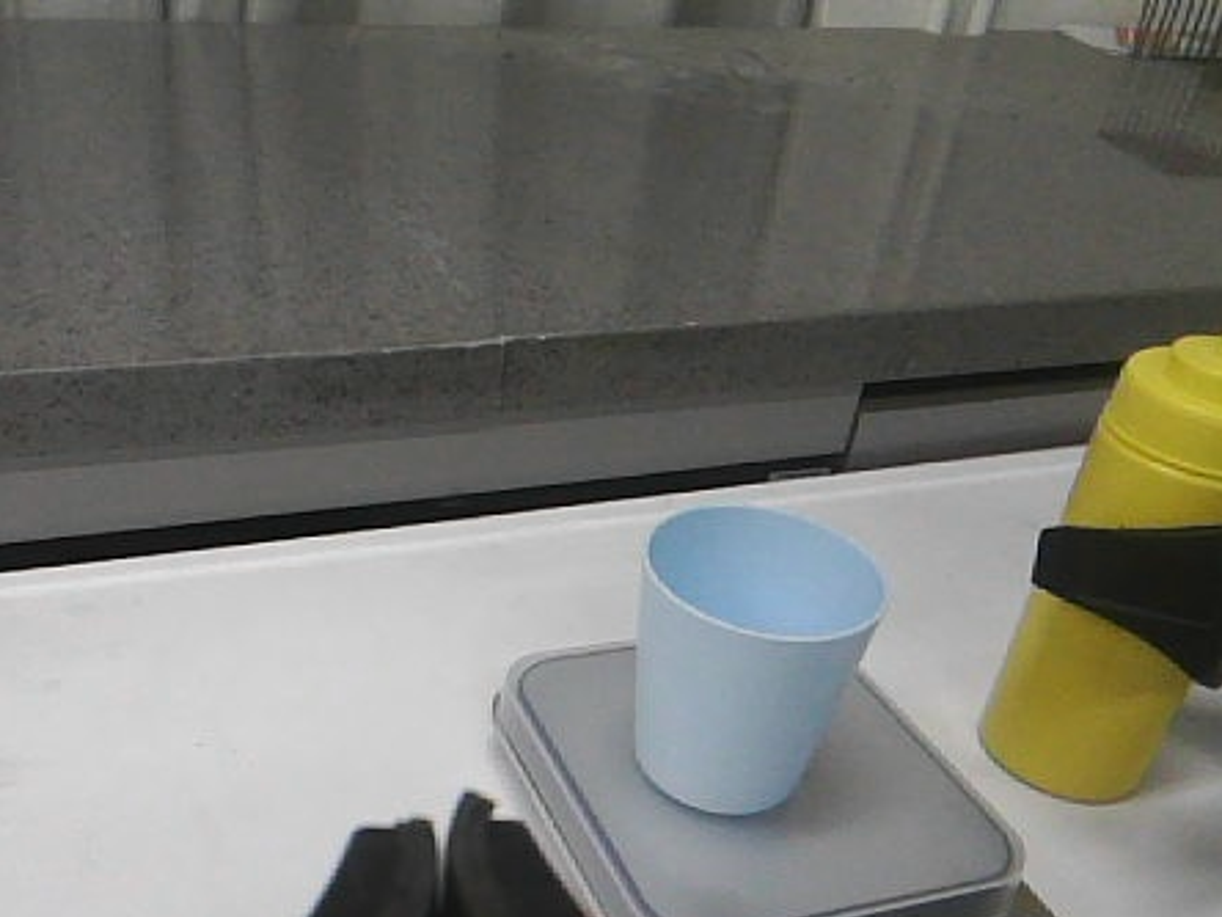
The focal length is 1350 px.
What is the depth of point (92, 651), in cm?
55.1
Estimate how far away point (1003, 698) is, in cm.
52.9
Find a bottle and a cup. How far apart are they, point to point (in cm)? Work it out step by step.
Bottle: at (1201, 428), depth ≈ 43.7 cm
Cup: at (760, 604), depth ≈ 45.2 cm
Difference across the image ≈ 14.8 cm
Depth difference = 45.2 - 43.7 = 1.5 cm
Distance = sqrt(difference across the image^2 + depth difference^2) = sqrt(14.8^2 + 1.5^2) = 14.9 cm
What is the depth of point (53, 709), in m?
0.521
